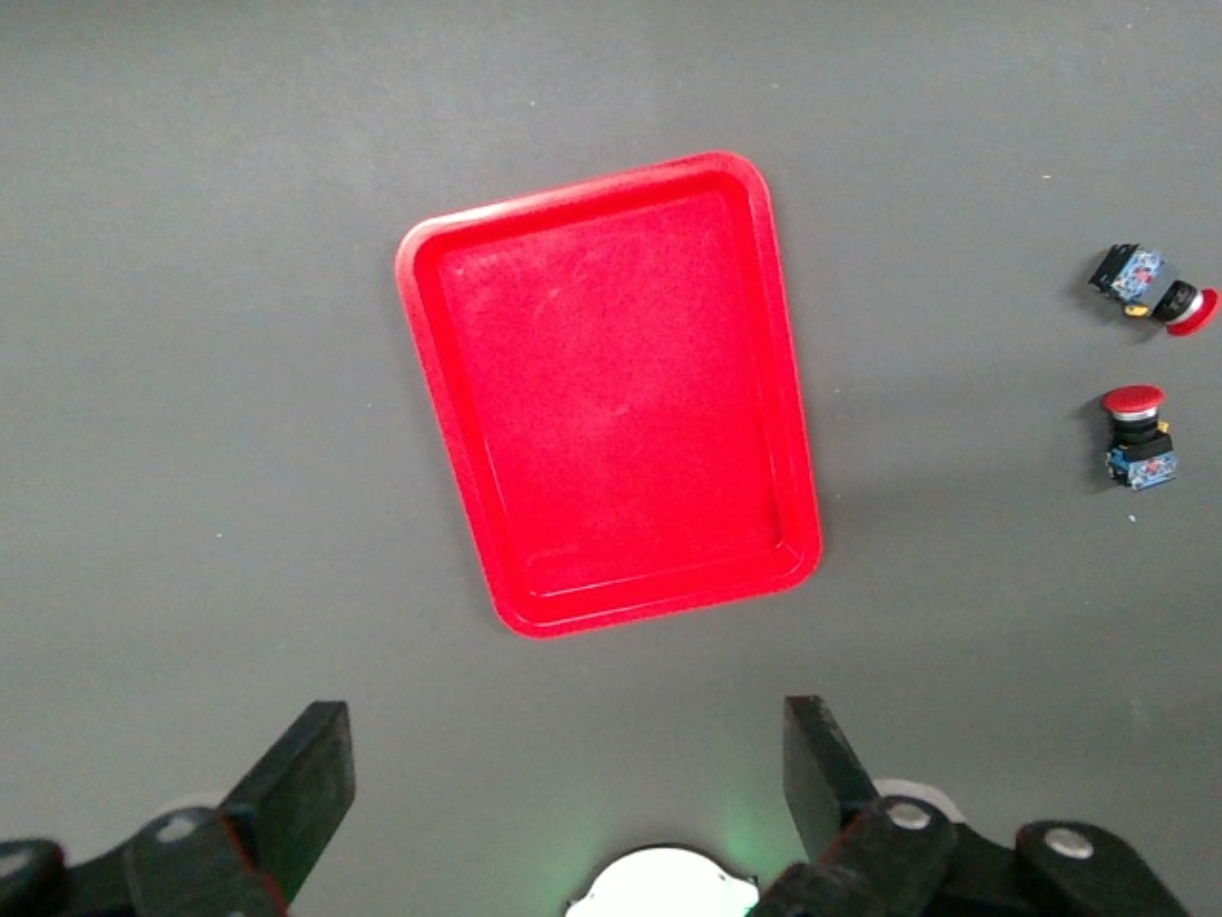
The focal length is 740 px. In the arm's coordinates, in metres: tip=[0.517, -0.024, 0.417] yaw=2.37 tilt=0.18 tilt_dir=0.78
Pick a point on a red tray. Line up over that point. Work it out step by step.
Red tray: pixel (611, 383)
Going straight down, the gripper lands at: (605, 403)
Gap right in the image ≈ 0.005 m
Gap up in the image ≈ 0.016 m
Image right, in the arm's axes = (cos(yaw), sin(yaw)) = (cos(2.37), sin(2.37)) = (-0.717, 0.697)
Image up, in the arm's axes = (-sin(yaw), cos(yaw)) = (-0.697, -0.717)
Move = gap right * image right + gap up * image up = 0.005 * (-0.717, 0.697) + 0.016 * (-0.697, -0.717) = (-0.015, -0.008) m
New position = tip + move = (0.517, -0.024) + (-0.015, -0.008) = (0.502, -0.032) m
Length of the move = sqrt((-0.015)^2 + (-0.008)^2) = 0.017 m
Lined up before moving (within 0.02 m)? 0.017 < 0.02, so yes
